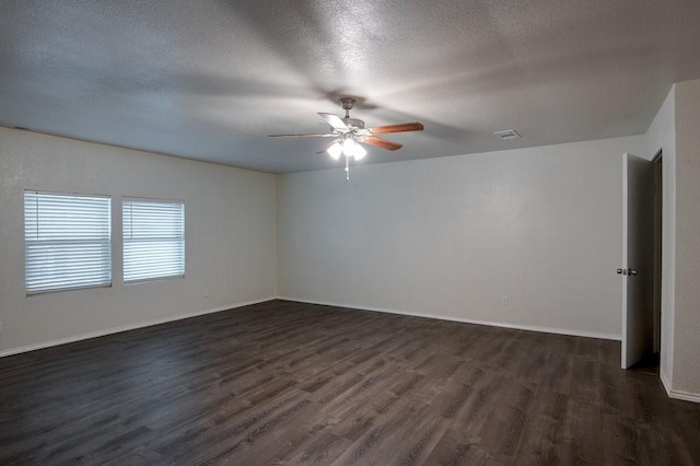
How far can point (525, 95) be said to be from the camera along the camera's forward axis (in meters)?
3.10

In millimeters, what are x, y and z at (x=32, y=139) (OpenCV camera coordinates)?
(-3516, -1035, 4293)

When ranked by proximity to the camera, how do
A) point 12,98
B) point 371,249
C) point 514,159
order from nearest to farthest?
1. point 12,98
2. point 514,159
3. point 371,249

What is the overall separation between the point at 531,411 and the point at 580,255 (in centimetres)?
268

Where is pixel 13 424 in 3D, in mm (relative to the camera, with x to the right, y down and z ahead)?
(-2276, 1299, 2625)

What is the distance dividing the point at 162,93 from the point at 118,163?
2.54 m

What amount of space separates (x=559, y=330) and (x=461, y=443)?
317 cm

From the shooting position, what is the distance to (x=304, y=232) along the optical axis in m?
7.18

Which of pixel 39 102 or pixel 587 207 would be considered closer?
pixel 39 102

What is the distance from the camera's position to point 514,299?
519 cm

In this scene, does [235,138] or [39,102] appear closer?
[39,102]

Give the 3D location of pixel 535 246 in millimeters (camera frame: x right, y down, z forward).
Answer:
(2414, 178, 5051)

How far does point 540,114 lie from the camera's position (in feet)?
11.8

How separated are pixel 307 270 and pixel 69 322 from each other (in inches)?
143

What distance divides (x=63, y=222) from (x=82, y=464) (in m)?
3.34

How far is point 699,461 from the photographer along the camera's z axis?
222 cm

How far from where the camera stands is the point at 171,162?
568 centimetres

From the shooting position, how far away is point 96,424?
2633mm

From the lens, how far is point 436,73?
8.73 ft

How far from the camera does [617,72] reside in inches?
105

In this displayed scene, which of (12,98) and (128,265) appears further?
(128,265)

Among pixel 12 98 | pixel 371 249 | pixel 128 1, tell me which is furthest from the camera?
pixel 371 249

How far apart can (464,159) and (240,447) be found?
15.0 feet
